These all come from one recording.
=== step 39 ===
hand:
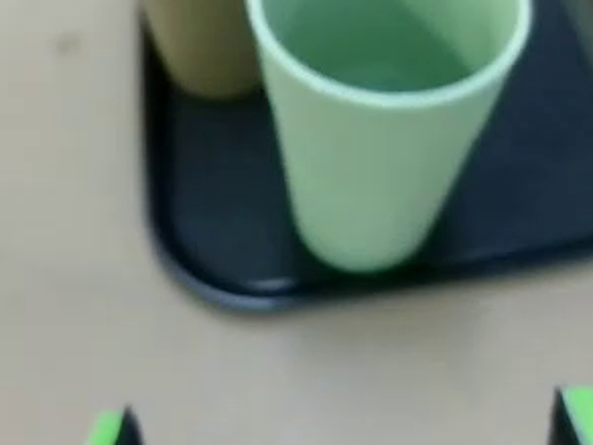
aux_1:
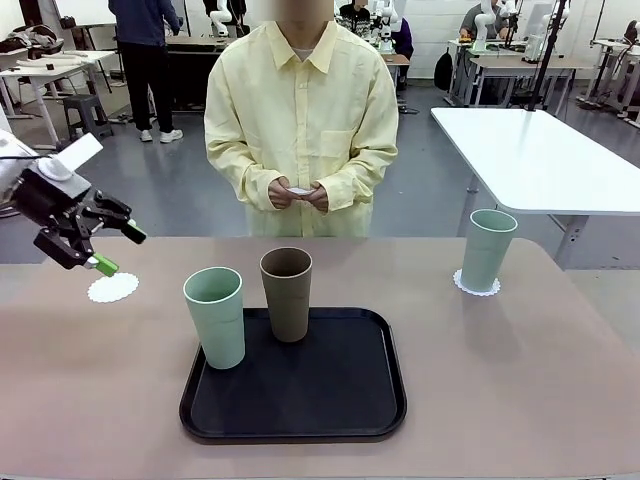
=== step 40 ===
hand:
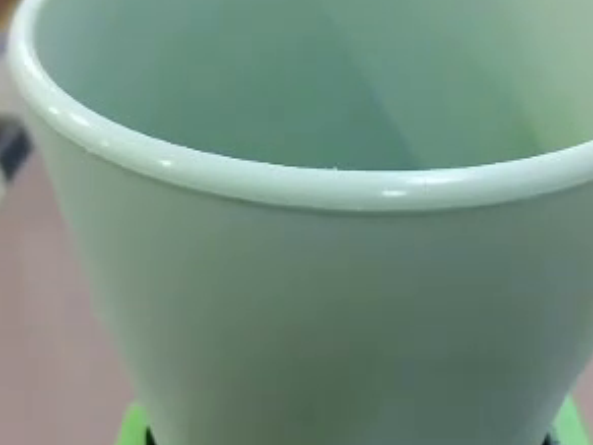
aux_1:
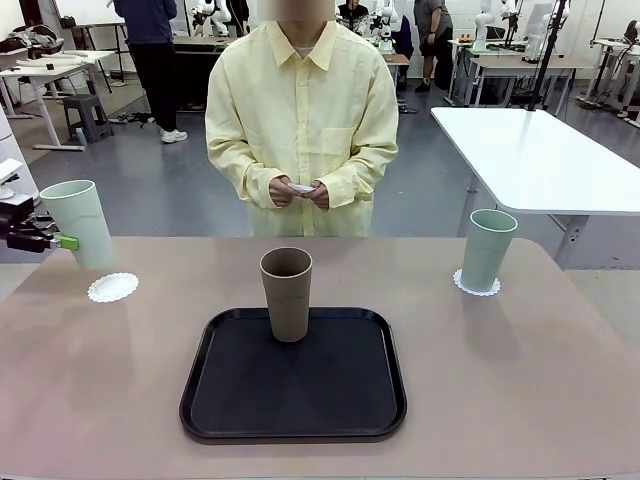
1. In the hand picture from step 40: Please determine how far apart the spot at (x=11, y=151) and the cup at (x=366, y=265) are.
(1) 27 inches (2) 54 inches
2
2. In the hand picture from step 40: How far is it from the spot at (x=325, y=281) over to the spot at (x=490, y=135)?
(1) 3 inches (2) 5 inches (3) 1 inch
1
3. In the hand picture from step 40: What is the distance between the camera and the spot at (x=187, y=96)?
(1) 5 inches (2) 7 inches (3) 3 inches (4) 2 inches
1
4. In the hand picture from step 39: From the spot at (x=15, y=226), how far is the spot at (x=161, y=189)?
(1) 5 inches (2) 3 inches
2
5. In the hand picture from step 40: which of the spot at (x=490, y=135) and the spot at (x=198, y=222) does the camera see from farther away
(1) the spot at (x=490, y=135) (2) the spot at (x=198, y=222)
1
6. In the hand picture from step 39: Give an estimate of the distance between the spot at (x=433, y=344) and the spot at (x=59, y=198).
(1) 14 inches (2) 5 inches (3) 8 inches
3
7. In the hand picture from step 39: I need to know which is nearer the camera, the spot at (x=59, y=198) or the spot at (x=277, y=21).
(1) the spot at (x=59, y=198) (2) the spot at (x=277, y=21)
2
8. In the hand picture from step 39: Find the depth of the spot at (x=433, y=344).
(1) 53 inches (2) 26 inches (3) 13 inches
3
